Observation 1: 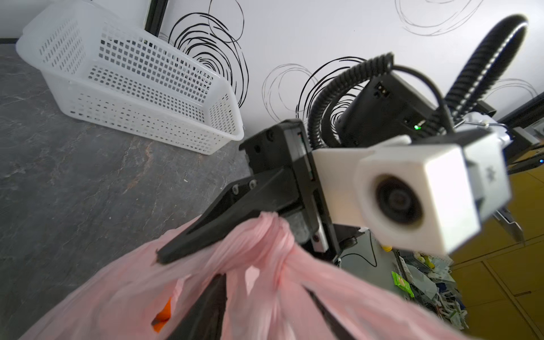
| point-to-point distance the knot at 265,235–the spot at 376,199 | 5.3 cm |
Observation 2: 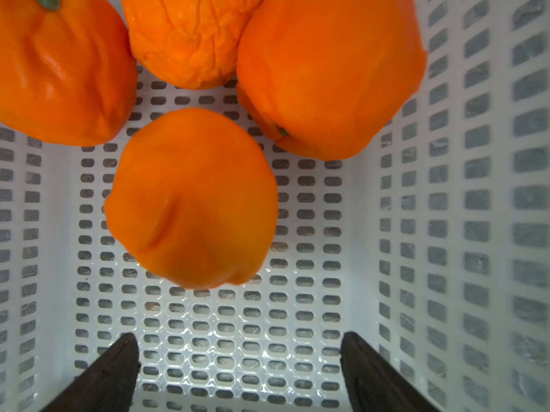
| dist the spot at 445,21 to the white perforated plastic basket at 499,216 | 7.3 cm |
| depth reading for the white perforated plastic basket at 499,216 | 8.9 cm |
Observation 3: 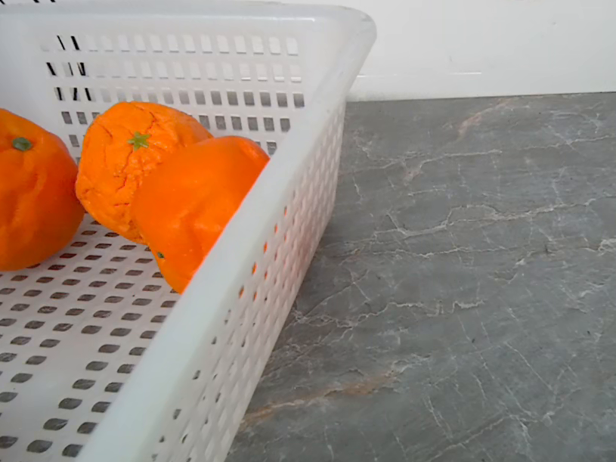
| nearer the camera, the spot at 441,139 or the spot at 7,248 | the spot at 7,248 |
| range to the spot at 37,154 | 30.8 cm |
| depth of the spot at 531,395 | 20.4 cm |
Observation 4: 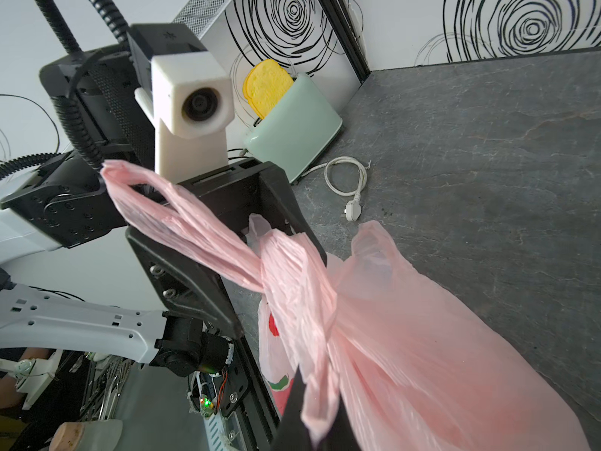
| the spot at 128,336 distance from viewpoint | 39.0 cm |
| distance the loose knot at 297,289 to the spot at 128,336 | 39.8 cm |
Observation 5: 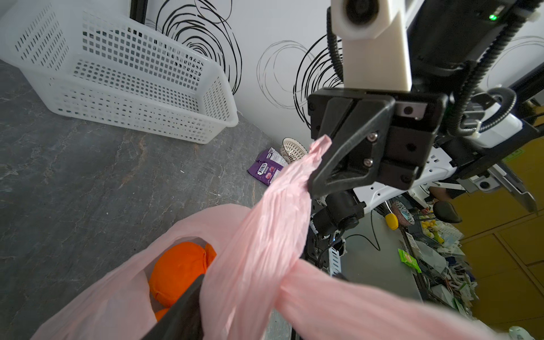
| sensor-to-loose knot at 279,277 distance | 8.3 cm |
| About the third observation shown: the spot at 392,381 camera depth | 22.7 cm |
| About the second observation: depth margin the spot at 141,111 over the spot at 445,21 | 4.5 cm |
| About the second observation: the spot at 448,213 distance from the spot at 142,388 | 19.3 cm |
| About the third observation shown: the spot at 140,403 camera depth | 12.0 cm |
